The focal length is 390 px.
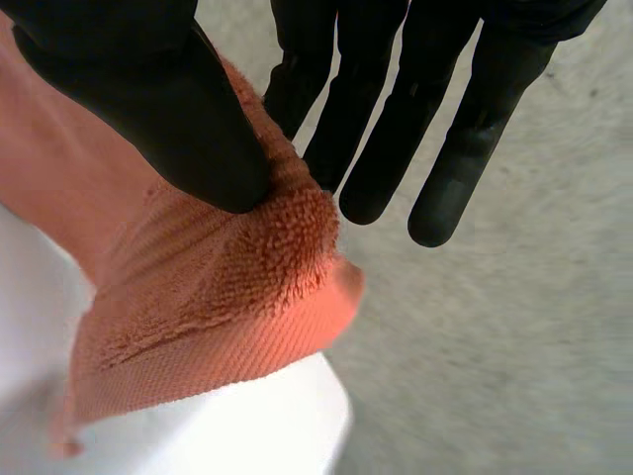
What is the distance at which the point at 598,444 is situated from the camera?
0.622 m

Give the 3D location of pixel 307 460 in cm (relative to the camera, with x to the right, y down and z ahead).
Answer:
(-0.9, 32.6, 55.8)

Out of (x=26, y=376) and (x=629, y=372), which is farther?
(x=629, y=372)

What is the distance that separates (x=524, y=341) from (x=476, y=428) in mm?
185

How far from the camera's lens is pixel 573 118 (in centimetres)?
56.6

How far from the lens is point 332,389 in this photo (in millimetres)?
725

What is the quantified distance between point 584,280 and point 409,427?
0.399 metres

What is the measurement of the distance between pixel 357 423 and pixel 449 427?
173mm

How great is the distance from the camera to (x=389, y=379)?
72.7 cm

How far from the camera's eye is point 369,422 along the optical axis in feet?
2.475

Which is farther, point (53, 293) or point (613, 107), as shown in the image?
point (613, 107)

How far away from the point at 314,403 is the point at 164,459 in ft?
1.002

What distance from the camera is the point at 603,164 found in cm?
56.2

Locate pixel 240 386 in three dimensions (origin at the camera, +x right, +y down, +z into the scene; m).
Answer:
(-0.098, 0.207, 0.529)

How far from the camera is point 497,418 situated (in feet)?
2.199

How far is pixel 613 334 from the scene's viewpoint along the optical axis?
59.2 cm

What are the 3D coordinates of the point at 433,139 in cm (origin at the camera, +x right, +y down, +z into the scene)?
(19.7, -15.6, 63.5)

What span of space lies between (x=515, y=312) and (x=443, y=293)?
0.381 ft

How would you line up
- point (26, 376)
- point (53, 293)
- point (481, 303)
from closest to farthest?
1. point (26, 376)
2. point (53, 293)
3. point (481, 303)

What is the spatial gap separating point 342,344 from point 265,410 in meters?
0.243

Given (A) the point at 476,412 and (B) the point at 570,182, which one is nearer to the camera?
(B) the point at 570,182

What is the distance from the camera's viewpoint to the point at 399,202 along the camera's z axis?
67.0 centimetres

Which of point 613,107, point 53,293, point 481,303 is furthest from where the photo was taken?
point 481,303
